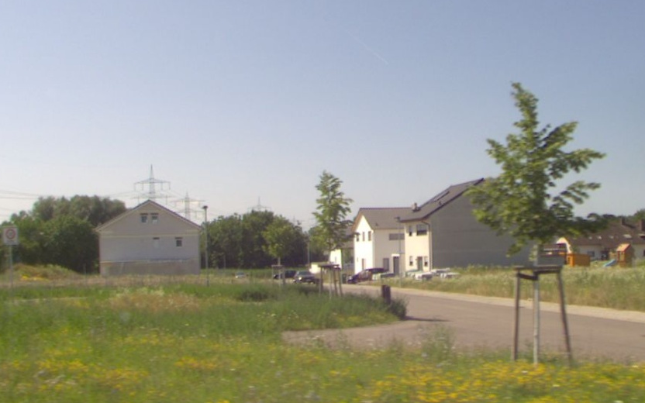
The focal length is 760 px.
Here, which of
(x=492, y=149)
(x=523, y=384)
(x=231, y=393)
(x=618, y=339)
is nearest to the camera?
(x=523, y=384)

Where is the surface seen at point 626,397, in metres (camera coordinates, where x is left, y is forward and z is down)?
(-2.59, 6.27, 1.60)

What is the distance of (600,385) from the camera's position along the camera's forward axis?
6.46 meters

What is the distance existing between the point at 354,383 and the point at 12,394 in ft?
10.3

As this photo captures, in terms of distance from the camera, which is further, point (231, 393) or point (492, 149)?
point (492, 149)

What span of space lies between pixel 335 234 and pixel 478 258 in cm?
4486

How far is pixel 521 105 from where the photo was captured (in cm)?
1126

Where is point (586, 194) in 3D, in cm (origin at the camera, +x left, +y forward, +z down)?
(-372, 1059, -10)

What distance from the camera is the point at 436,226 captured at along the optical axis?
222ft

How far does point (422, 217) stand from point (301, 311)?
154 ft

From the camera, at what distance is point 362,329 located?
21237 mm

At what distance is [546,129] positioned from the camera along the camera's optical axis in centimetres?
1100

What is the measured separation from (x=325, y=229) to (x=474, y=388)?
19801mm

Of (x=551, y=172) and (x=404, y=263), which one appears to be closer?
(x=551, y=172)

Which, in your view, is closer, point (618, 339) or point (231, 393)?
point (231, 393)

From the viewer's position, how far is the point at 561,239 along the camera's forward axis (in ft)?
36.6

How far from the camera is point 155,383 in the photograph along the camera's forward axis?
7.57 meters

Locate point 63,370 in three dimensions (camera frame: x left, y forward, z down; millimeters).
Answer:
(2685, 7969, 1707)

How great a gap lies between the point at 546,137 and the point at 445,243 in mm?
57345

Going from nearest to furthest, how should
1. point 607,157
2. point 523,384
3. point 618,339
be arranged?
point 523,384 < point 607,157 < point 618,339

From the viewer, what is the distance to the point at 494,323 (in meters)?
23.1

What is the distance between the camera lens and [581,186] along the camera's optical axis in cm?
1054

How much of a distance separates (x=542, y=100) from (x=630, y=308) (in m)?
18.6
